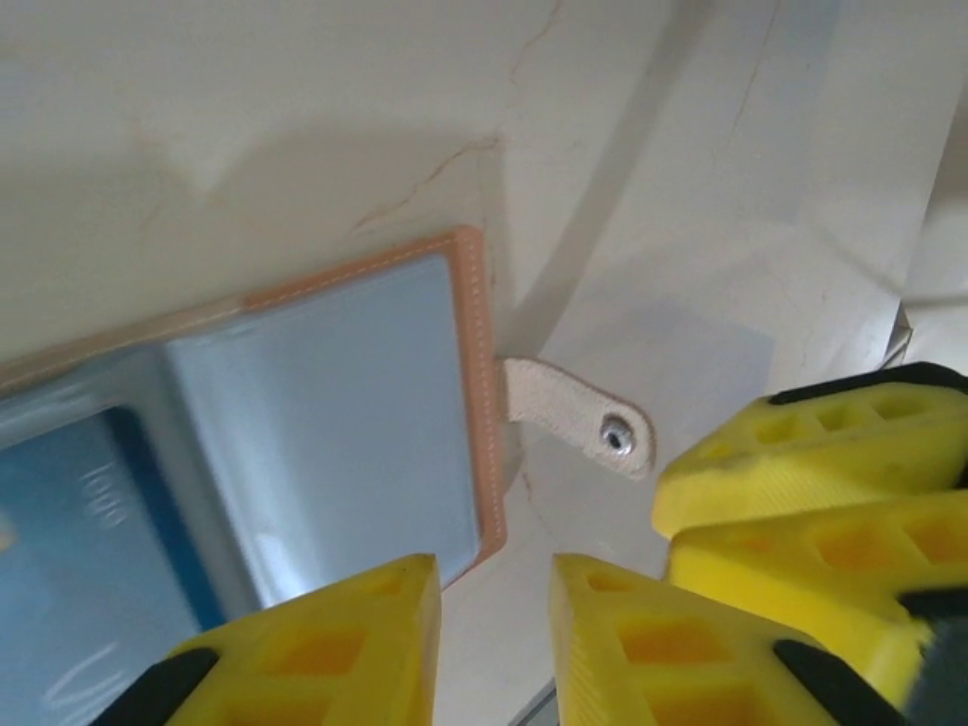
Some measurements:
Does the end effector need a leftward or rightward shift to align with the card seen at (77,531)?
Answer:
left
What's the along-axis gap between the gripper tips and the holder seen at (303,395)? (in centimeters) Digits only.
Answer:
3.6
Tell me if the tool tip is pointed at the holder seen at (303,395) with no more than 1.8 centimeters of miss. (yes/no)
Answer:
no
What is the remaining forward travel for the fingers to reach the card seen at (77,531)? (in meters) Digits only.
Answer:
0.006
